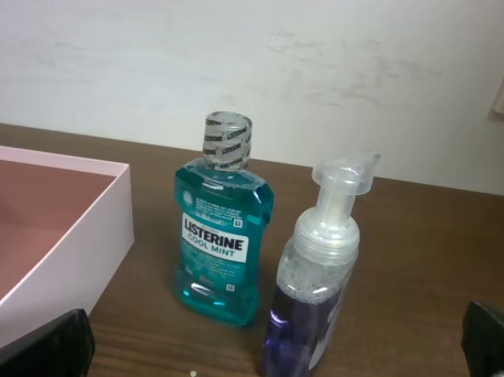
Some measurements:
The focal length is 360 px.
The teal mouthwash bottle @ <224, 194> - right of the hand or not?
No

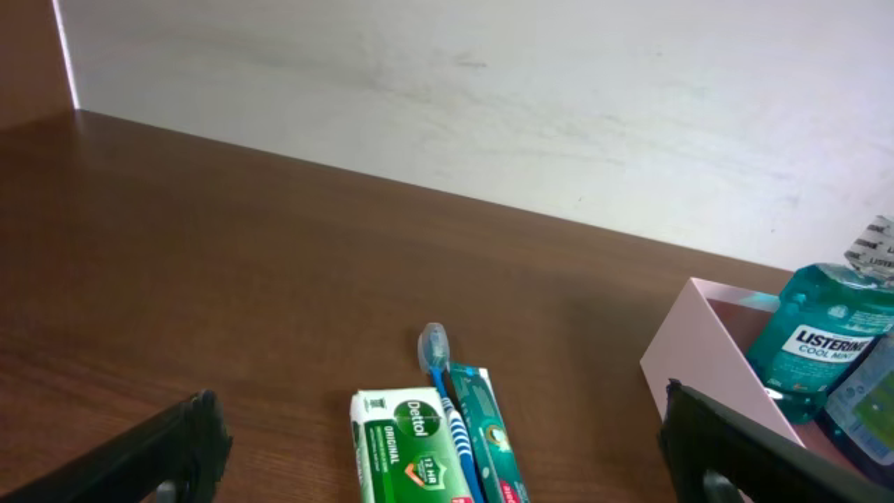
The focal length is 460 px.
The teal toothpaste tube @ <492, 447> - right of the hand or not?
Yes

